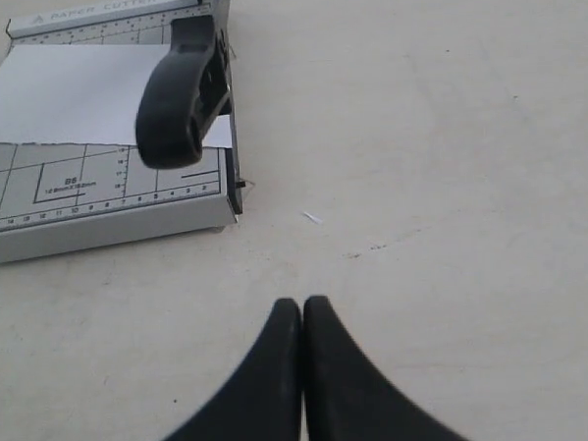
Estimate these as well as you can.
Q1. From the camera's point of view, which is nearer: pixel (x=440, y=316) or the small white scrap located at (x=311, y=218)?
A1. Pixel (x=440, y=316).

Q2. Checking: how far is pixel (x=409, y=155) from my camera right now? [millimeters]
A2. 344 mm.

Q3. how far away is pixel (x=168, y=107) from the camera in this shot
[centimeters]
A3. 15.0 cm.

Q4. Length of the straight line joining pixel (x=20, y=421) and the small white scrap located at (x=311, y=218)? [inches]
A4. 8.0 in.

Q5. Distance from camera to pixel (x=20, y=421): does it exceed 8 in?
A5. Yes.

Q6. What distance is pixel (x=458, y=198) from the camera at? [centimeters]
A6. 32.0 cm.

